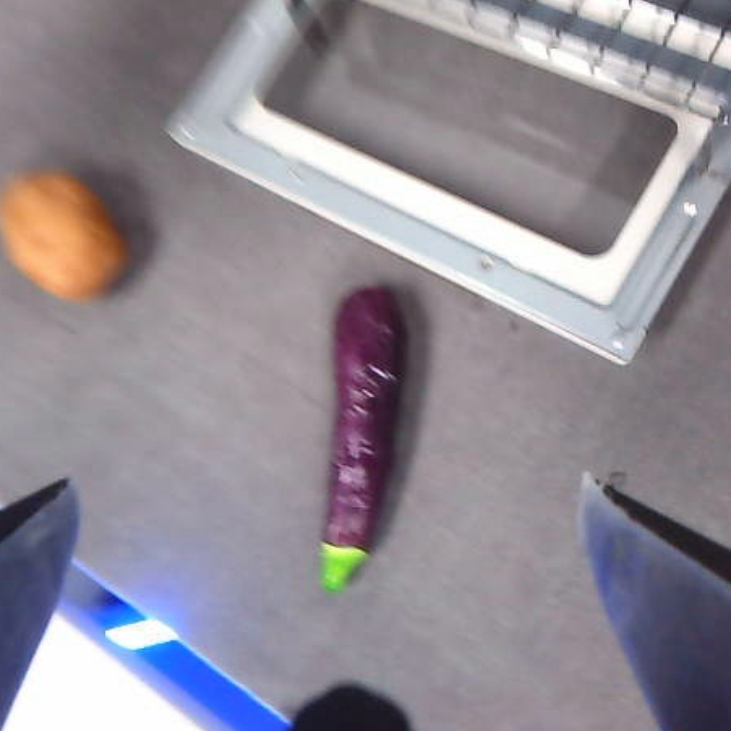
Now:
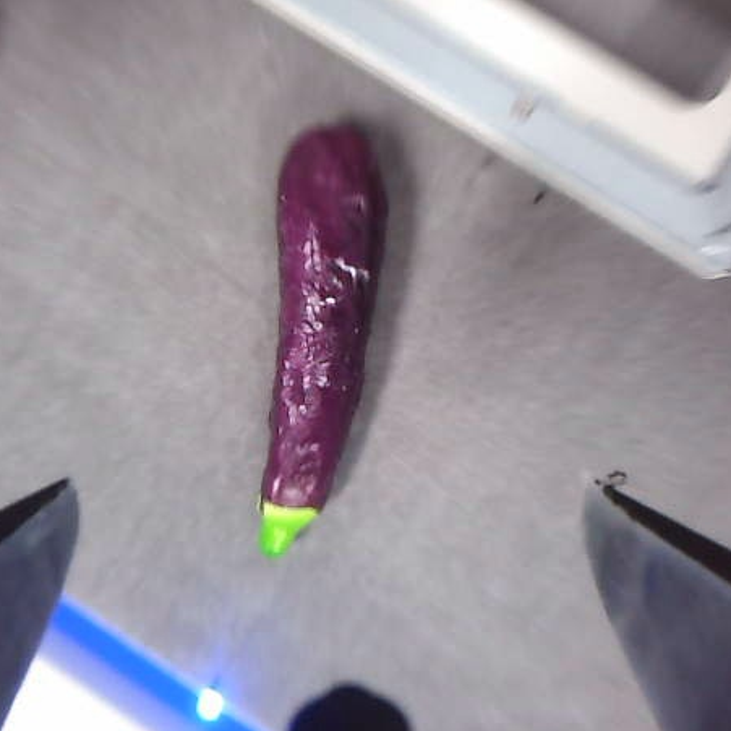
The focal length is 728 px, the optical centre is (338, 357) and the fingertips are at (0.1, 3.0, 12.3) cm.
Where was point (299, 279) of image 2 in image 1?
[345, 379]
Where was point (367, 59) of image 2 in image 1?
[388, 247]
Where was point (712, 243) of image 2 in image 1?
[617, 341]
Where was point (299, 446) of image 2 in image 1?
[348, 496]
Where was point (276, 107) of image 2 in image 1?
[334, 281]
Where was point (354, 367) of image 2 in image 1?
[387, 443]
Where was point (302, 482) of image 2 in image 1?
[350, 525]
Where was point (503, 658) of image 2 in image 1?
[513, 679]
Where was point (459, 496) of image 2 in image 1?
[471, 545]
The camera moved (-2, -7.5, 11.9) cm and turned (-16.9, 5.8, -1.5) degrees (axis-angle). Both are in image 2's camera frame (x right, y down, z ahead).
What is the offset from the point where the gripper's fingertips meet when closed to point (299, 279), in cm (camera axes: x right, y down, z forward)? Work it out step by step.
Same point in image 1: (345, 379)
Lens distortion: small
Without the rotation = (345, 379) rotated by (16.9, -5.8, 1.5) degrees = (272, 158)
Disparity in y = 158 − 279 = -121 px
Pixels from centre = 158 − 357 = -199 px
Depth = (focal length × move down − pixels from centre × move ahead) / disparity = (728 × (-7.5) − (-199) × 11.9) / (-121) = (-5460 − (-2368.1)) / (-121) = -3091.9 / (-121) = 25.6 cm
Right of the camera = (x − centre x) × depth / focal length = (299 − 338) × 25.6 / 728 = -1.4 cm
Down from the camera = (y − centre y) × depth / focal length = (279 − 357) × 25.6 / 728 = -2.7 cm
From the fingertips = (right, down, depth) − fingertips = (-1.4, -2.7, 25.6) − (0.1, 3.0, 12.3) = (-1.5, -5.7, 13.3) cm
Would closing now pinch that exact spot? no
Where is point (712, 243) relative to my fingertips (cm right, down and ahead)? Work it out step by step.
Same point in image 1: (617, 341)
Lens distortion: small
Without the rotation = (617, 341) rotated by (16.9, -5.8, 1.5) degrees = (550, 129)
Disparity in x = 550 − 712 = -162 px
Pixels from centre = 550 − 338 = 212 px
Depth = (focal length × move right − pixels from centre × move ahead) / disparity = (728 × (-2) − 212 × 11.9) / (-162) = (-1456 − 2522.8) / (-162) = -3978.8 / (-162) = 24.6 cm
Right of the camera = (x − centre x) × depth / focal length = (712 − 338) × 24.6 / 728 = 12.6 cm
Down from the camera = (y − centre y) × depth / focal length = (243 − 357) × 24.6 / 728 = -3.9 cm
From the fingertips = (right, down, depth) − fingertips = (12.6, -3.9, 24.6) − (0.1, 3.0, 12.3) = (12.5, -6.9, 12.3) cm
Would closing now pinch that exact spot? no
